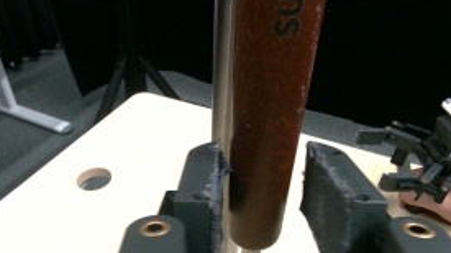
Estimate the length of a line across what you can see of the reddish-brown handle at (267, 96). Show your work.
Actual span: about 1.7 cm
Edge pixels: (233, 91), (304, 103)
Apparent span = sqrt((304 - 233)^2 + (103 - 91)^2) = 72 px
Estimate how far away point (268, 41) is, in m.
0.07
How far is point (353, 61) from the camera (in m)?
1.45
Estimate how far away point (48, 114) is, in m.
1.91
